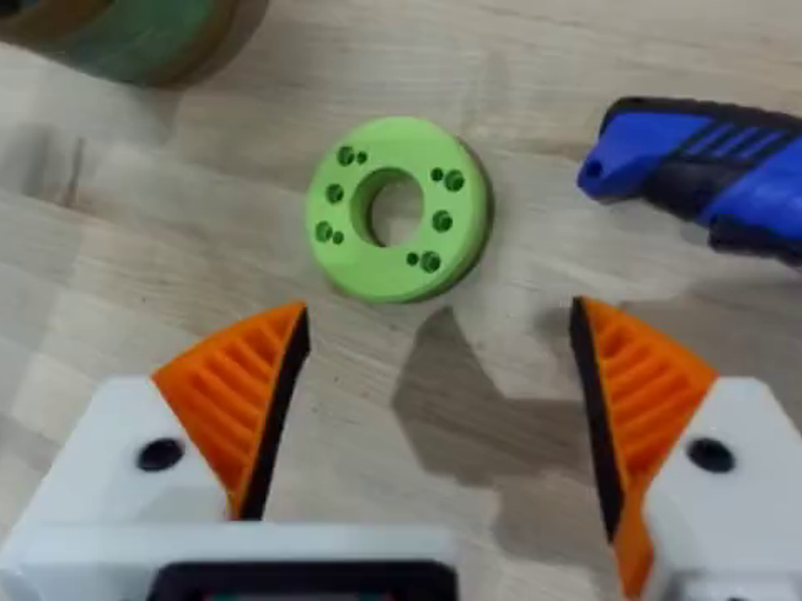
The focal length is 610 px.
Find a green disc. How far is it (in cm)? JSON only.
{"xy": [398, 207], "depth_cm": 30.4}
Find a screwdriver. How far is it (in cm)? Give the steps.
Pixel: (782, 176)
Endpoints: (758, 256), (797, 117)
Span in pixels = sqrt((797 - 758)^2 + (256 - 117)^2) = 144 px
Physical span ≈ 5.2 cm
Depth = focal length * physical span / span in pixels = 610 * 5.2 / 144 = 22.0 cm
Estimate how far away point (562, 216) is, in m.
0.279
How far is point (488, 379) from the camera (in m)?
0.284
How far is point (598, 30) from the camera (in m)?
0.281
